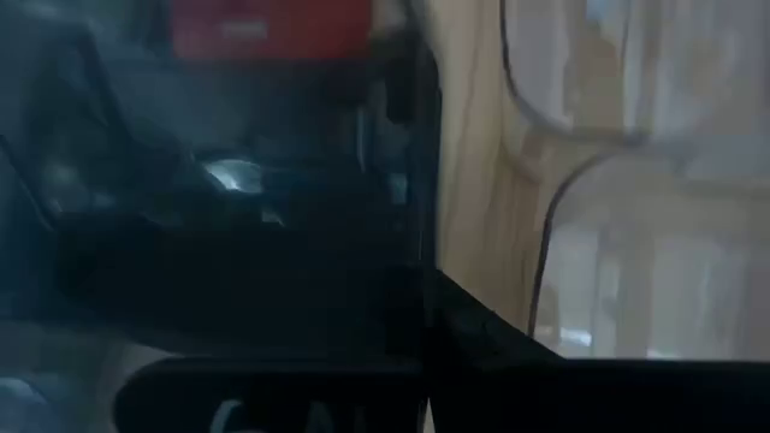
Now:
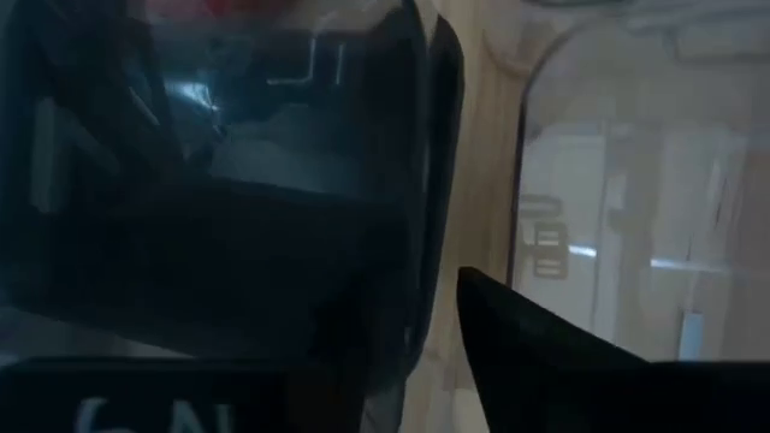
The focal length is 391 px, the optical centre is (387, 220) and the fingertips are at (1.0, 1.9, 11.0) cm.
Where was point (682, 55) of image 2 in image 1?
[690, 178]
